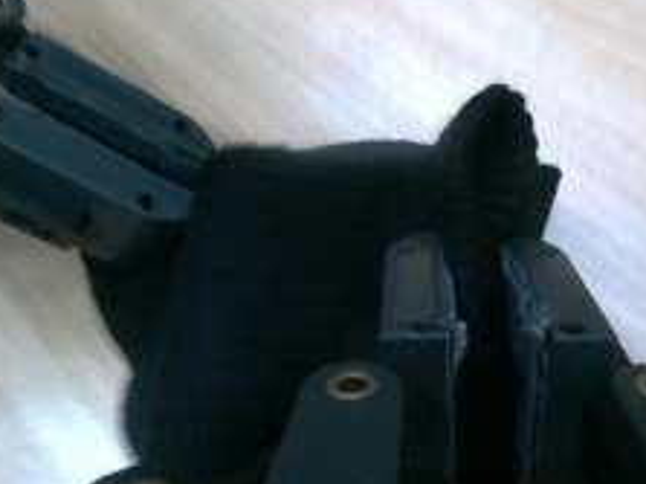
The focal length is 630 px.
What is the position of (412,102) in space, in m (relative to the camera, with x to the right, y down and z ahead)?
(0.022, -0.033, 0.149)

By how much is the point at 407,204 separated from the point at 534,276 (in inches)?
1.03

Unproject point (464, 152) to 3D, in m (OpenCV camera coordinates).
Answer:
(0.022, -0.014, 0.096)

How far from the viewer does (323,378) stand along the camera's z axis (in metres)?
0.070

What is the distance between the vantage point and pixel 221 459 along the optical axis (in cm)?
8.5

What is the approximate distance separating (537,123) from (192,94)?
0.084 metres

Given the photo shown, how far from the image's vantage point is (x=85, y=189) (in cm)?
11.2

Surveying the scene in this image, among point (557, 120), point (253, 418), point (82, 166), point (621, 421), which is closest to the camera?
point (621, 421)

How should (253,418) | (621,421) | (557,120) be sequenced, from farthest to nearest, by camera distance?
(557,120)
(253,418)
(621,421)

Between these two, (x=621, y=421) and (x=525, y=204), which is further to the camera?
(x=525, y=204)

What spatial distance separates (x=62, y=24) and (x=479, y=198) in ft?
0.449

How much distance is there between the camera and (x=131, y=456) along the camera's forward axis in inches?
4.69

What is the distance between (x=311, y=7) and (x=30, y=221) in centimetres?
9.1

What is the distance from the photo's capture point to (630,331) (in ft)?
0.378

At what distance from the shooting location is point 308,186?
0.325 ft

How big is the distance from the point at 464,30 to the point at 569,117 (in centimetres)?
3.6

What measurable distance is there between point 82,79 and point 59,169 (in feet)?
0.071

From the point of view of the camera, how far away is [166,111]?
13.0cm

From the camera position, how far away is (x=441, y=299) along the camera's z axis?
7.7 centimetres

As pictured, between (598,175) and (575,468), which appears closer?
(575,468)

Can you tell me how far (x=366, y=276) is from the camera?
0.096m

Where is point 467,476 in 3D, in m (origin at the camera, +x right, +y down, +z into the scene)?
(0.019, 0.031, 0.082)
